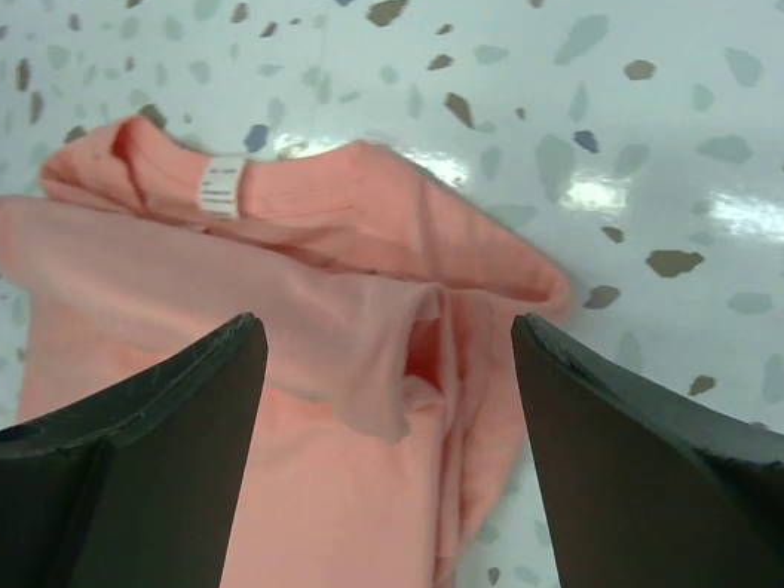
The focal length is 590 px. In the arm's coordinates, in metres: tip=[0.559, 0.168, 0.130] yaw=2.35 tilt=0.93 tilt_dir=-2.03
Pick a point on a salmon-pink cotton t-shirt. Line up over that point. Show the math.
Salmon-pink cotton t-shirt: at (385, 290)
Going straight down, the gripper lands at: (479, 298)
Gap right in the image ~ -0.028 m
Gap up in the image ~ 0.005 m
Image right, in the arm's axes = (cos(yaw), sin(yaw)) = (cos(2.35), sin(2.35)) = (-0.703, 0.711)
Image up, in the arm's axes = (-sin(yaw), cos(yaw)) = (-0.711, -0.703)
Move = gap right * image right + gap up * image up = -0.028 * (-0.703, 0.711) + 0.005 * (-0.711, -0.703) = (0.016, -0.023) m
Target = tip + move = (0.559, 0.168) + (0.016, -0.023) = (0.575, 0.145) m
Length of the move = sqrt(0.016**2 + (-0.023)**2) = 0.028 m
Already lined up (within 0.02 m)? 0.028 >= 0.02, so no
